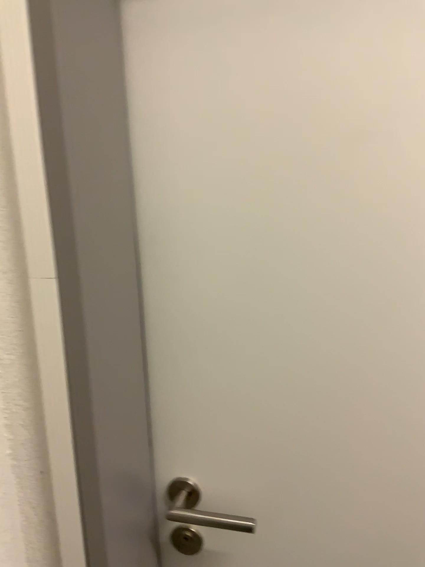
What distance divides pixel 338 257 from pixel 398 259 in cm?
7

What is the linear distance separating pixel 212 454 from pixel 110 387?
207 millimetres

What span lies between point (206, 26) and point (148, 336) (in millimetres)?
431

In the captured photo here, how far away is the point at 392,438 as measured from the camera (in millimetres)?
645

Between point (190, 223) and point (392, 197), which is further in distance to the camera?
point (190, 223)

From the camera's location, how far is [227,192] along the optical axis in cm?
64

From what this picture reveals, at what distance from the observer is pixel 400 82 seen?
55cm

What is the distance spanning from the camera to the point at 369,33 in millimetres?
553

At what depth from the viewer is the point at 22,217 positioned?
547 mm

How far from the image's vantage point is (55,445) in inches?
23.5

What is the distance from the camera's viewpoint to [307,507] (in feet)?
2.31

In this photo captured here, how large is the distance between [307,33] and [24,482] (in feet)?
2.24

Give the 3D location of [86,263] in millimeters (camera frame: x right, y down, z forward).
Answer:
(-145, -16, 550)

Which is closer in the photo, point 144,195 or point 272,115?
point 272,115

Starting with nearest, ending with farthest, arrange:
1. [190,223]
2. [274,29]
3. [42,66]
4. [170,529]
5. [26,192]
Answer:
1. [42,66]
2. [26,192]
3. [274,29]
4. [190,223]
5. [170,529]

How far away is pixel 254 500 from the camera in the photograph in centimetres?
73

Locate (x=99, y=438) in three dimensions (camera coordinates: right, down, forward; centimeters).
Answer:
(-14, 20, 60)

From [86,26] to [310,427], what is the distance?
59cm

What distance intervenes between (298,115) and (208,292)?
10.4 inches

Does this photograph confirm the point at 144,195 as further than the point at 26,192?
Yes

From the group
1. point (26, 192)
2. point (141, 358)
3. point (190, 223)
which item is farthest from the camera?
point (141, 358)

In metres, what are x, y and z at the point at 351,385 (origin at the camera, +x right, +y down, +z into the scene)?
(0.19, 0.15, 0.64)

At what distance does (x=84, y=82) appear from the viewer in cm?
53
